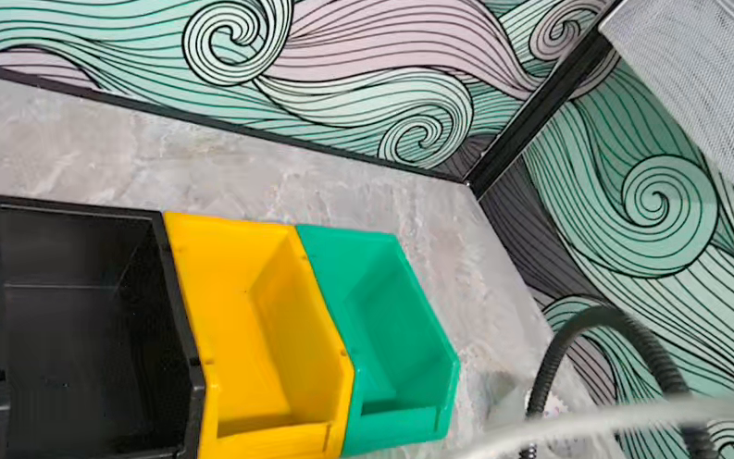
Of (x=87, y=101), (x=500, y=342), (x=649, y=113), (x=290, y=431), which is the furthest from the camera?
(x=649, y=113)

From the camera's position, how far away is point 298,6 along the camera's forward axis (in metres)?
0.697

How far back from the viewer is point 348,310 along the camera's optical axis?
64.2 centimetres

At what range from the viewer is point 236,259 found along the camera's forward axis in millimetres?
533

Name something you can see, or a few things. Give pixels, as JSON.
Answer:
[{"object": "white cable", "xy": [679, 410]}]

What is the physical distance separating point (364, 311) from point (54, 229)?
1.013 ft

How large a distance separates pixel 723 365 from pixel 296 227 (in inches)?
21.37

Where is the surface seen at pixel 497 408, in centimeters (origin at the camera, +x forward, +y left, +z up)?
(66.1, -13.6, -17.5)

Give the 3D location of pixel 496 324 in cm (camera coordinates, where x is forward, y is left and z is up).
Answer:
(77.4, -15.8, -10.9)

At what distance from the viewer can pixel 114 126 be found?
62.0 centimetres

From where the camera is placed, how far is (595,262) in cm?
88.1

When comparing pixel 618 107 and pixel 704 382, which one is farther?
pixel 618 107

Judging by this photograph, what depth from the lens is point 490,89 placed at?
2.994 ft

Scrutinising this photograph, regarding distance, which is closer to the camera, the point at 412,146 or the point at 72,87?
the point at 72,87

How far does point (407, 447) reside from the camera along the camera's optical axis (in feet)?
1.859

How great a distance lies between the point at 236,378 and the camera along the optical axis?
50.5cm

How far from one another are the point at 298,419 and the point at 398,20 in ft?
1.540

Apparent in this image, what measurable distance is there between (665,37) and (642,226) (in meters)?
0.227
